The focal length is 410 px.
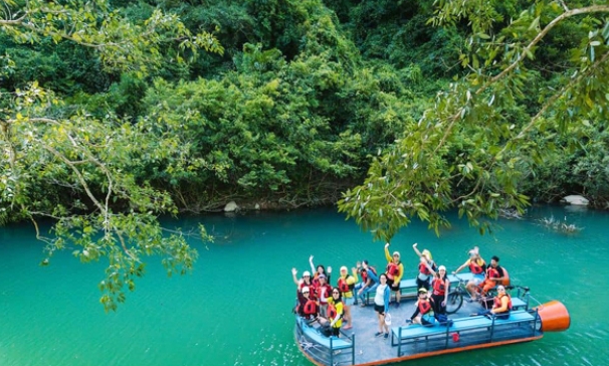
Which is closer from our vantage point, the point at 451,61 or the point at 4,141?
the point at 4,141

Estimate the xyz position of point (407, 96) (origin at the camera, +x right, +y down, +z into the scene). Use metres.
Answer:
(6.48, -5.39, 25.41)

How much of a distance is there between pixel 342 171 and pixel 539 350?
1436 cm

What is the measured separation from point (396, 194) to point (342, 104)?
20433mm

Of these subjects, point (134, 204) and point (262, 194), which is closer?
point (134, 204)

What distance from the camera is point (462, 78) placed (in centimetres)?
358

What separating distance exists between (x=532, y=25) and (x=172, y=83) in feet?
70.8

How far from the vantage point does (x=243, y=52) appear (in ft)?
80.8

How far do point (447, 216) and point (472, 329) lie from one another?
47.4ft

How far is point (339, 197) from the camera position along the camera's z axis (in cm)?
2319

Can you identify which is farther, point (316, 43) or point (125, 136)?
point (316, 43)

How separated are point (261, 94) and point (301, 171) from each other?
455 cm

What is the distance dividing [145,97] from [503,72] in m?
20.6

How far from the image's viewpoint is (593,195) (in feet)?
68.8

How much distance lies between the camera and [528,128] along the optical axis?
3.23 metres

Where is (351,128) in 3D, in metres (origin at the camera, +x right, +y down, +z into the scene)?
(2.67, -3.01, 22.89)

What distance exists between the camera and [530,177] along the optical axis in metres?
21.9

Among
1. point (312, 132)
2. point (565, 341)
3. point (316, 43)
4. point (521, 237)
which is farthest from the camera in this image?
point (316, 43)

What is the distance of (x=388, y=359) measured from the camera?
7705mm

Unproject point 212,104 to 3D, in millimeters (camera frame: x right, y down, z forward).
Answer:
(-4109, -3573, 19696)

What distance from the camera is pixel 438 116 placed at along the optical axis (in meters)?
3.51

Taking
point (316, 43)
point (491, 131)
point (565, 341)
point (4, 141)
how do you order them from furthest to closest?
1. point (316, 43)
2. point (565, 341)
3. point (4, 141)
4. point (491, 131)

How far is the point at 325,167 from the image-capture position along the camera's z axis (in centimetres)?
2133
